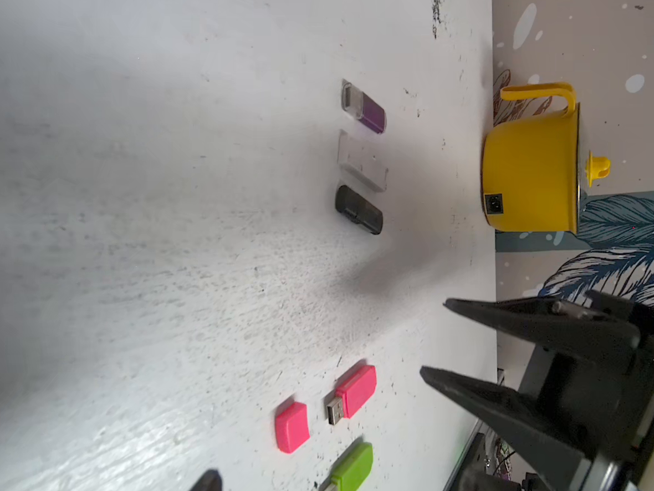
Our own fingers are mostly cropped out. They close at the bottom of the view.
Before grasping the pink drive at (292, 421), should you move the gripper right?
no
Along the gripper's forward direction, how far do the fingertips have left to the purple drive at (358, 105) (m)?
0.203 meters
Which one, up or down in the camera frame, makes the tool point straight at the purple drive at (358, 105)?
up
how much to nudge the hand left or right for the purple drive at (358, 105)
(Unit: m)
right by 0.013 meters
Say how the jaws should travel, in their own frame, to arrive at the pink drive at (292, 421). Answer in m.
left by 0.024 meters, down by 0.062 meters, forward by 0.076 meters
